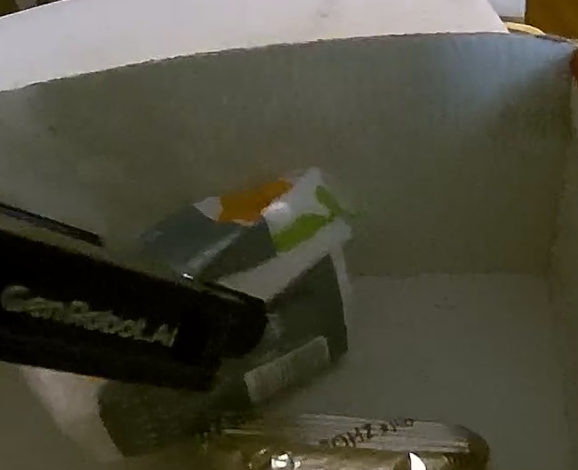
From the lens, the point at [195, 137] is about 9.0 in away.
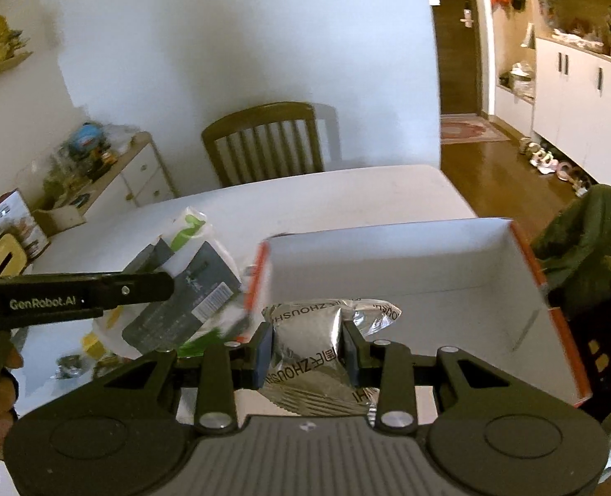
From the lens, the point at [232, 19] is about 36.2 in away.
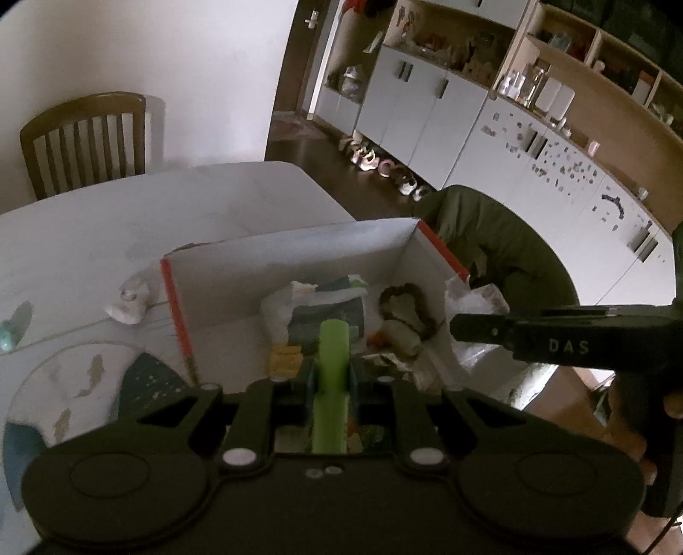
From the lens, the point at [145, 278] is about 13.0 in away.
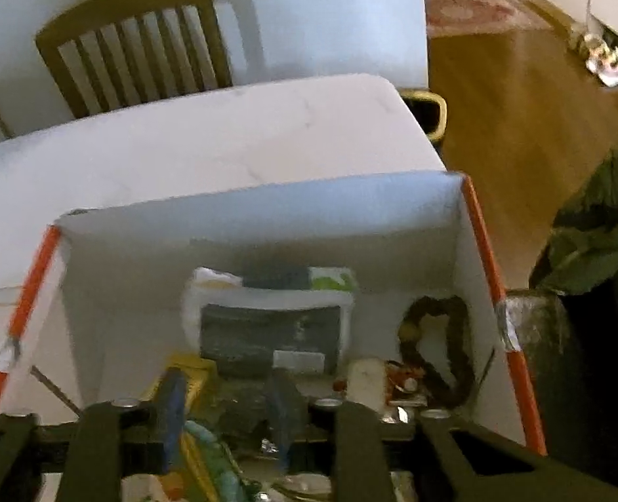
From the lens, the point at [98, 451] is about 2.8 in away.
